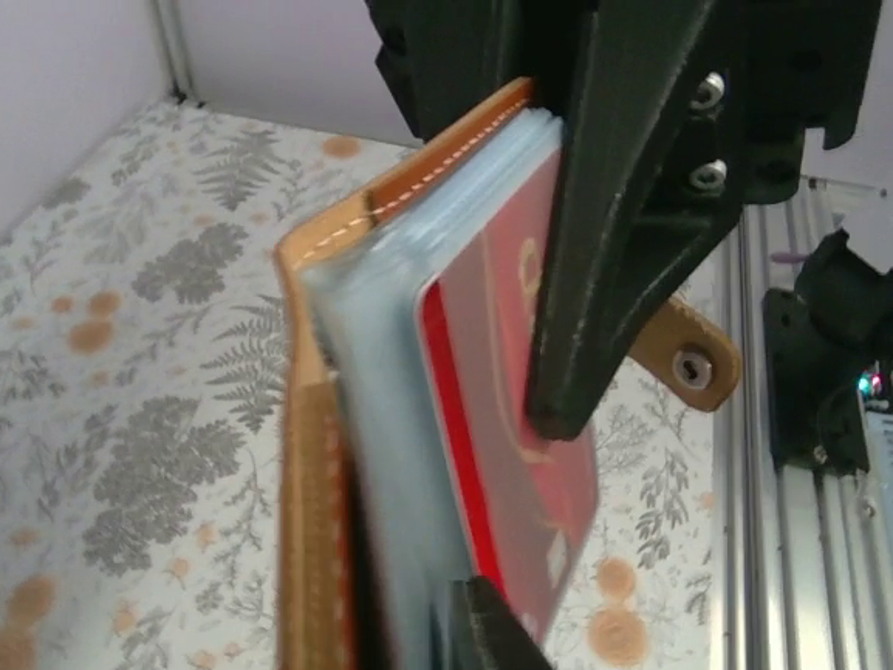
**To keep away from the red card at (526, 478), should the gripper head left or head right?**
left

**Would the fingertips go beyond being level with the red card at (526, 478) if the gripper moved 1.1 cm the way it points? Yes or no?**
no

